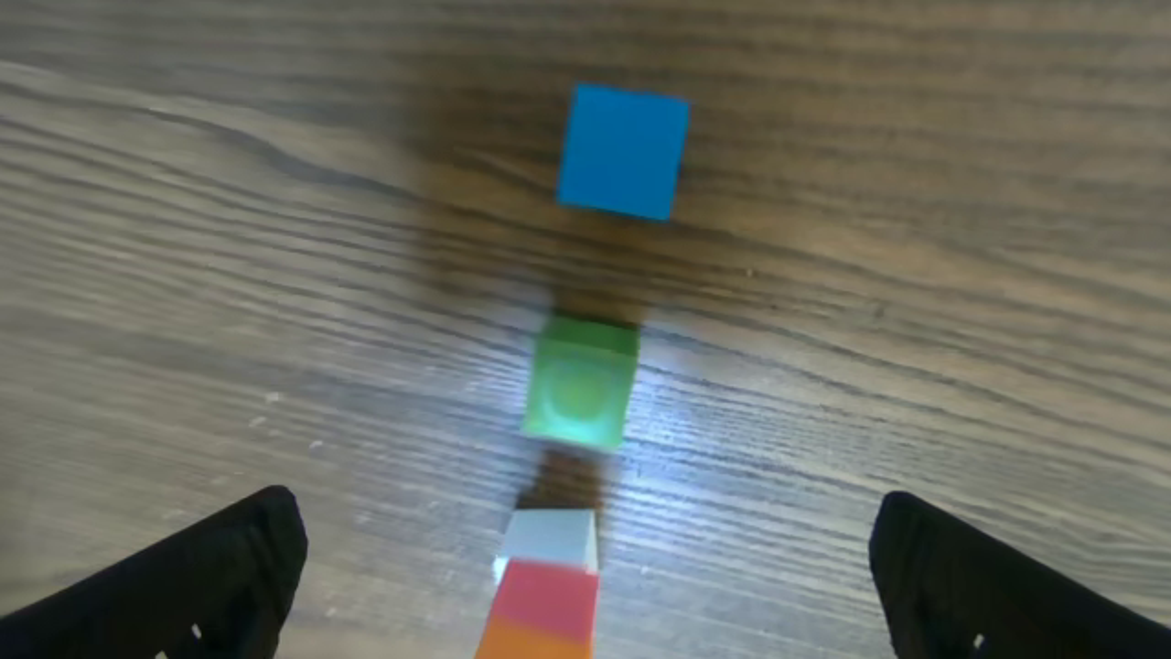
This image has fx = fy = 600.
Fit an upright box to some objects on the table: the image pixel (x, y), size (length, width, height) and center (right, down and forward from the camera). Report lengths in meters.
- green cube: [582, 372], [0.028, 0.025, 0.028], [0.000, 0.012, 0.161] m

